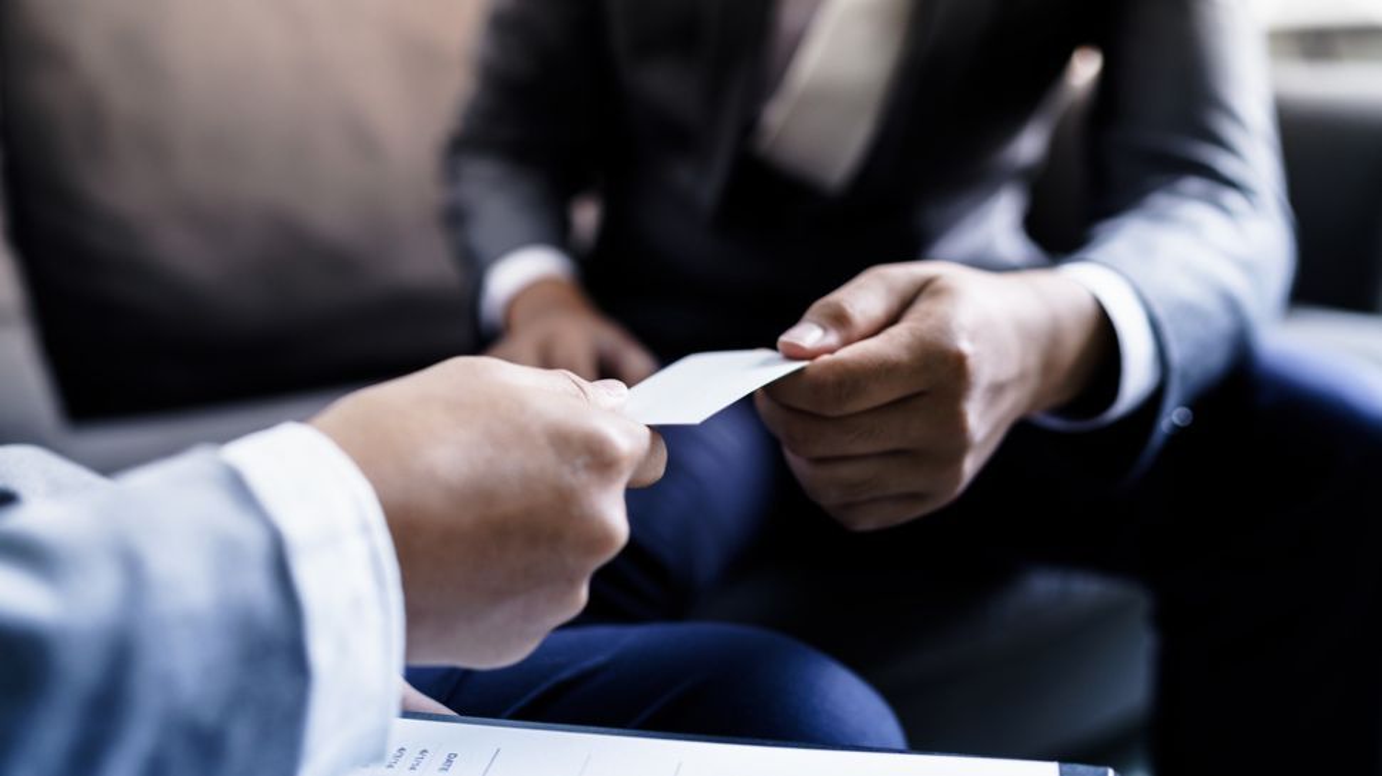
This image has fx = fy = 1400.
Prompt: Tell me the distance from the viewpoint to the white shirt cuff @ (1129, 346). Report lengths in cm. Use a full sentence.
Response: The white shirt cuff @ (1129, 346) has a depth from the camera of 49.6 centimetres.

